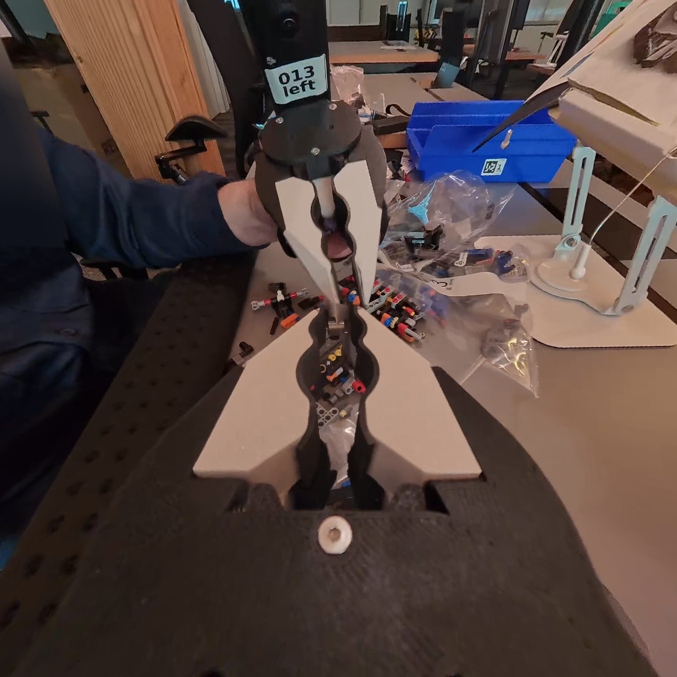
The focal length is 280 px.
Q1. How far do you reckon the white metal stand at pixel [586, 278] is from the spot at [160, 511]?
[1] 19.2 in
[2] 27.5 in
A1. [1]

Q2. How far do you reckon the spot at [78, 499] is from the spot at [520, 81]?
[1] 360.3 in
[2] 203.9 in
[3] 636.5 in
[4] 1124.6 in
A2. [2]

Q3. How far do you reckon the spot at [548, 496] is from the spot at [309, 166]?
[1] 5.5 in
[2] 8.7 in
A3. [2]

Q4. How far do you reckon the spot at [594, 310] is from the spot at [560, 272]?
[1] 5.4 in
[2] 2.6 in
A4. [2]

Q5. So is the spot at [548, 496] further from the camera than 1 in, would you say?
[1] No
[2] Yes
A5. [2]

